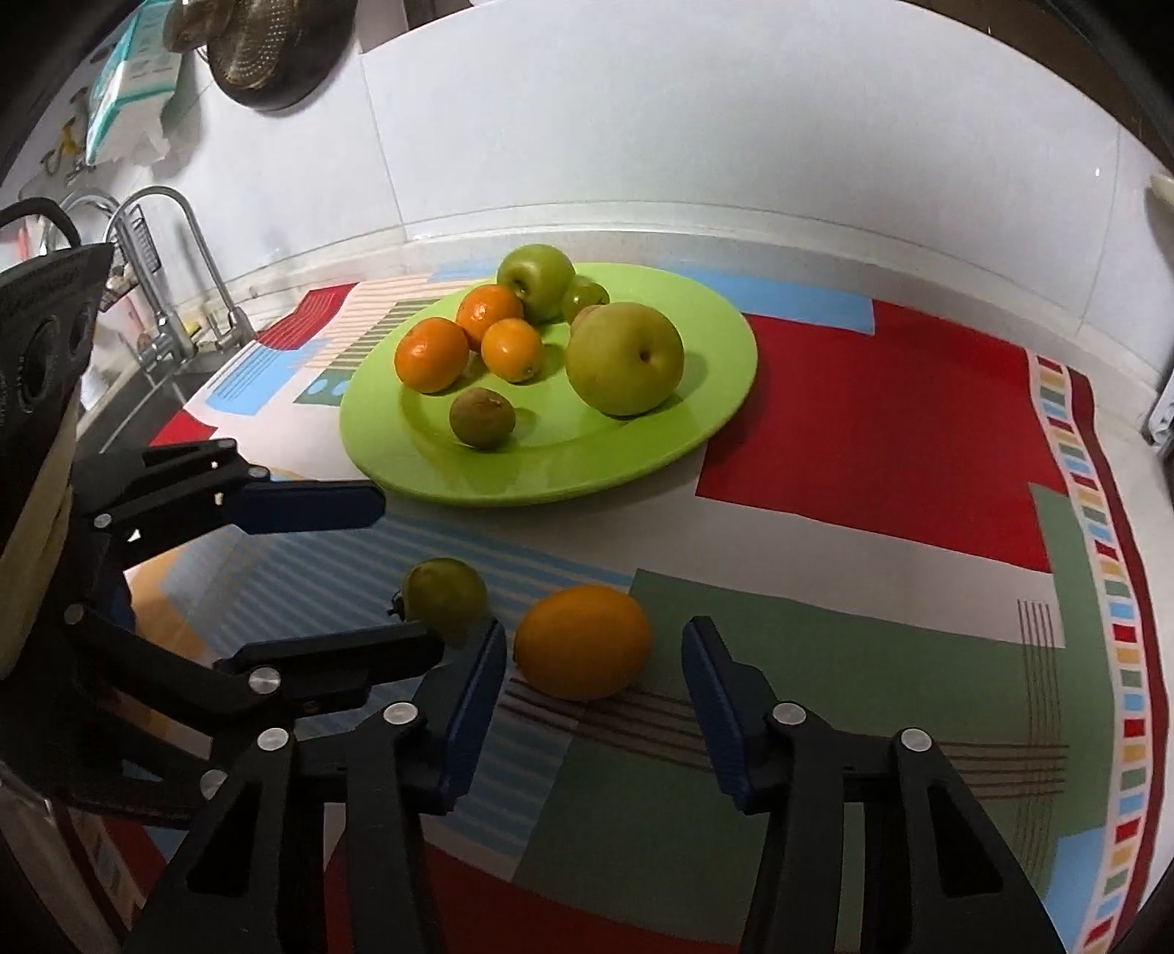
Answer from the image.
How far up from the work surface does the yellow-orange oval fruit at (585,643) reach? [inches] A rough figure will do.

1 inch.

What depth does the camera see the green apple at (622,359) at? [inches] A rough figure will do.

7 inches.

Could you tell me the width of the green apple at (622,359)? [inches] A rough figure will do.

2 inches.

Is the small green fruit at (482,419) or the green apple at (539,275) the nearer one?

The small green fruit.

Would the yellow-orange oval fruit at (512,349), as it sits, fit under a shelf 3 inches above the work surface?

Yes.

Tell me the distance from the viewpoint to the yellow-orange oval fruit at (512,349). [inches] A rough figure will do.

8 inches.

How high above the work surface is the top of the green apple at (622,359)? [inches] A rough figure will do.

2 inches.

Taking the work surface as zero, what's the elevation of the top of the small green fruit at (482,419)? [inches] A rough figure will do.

1 inch.

